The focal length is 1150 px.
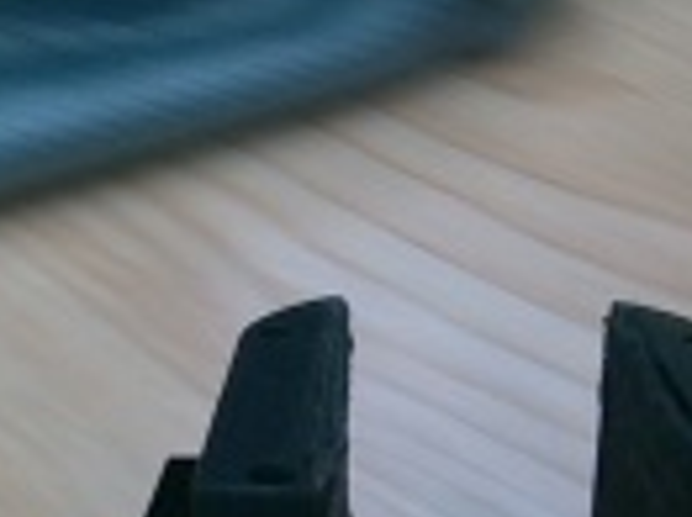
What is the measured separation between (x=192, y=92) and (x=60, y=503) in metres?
0.069

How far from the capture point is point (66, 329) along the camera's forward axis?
0.522 feet

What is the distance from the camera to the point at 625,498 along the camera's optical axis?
93mm

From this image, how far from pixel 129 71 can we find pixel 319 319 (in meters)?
0.095

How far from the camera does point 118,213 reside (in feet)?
0.566

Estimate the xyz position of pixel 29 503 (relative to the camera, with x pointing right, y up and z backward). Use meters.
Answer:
(-0.039, -0.031, -0.142)

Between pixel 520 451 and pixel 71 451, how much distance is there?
0.188 ft

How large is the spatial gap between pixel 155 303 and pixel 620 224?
0.067 m

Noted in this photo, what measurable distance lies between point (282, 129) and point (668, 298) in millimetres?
65

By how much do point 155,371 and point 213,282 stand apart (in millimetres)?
17

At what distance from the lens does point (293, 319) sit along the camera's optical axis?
3.91 inches

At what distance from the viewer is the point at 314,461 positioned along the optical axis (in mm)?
77

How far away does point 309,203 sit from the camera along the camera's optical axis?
0.171 metres

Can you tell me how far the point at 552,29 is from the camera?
0.194m

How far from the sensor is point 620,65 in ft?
0.614

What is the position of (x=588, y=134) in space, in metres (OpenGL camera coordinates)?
(0.037, 0.019, -0.177)

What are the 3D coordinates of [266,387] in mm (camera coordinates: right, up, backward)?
(-6, -10, -87)

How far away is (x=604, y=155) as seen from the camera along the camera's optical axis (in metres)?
0.174
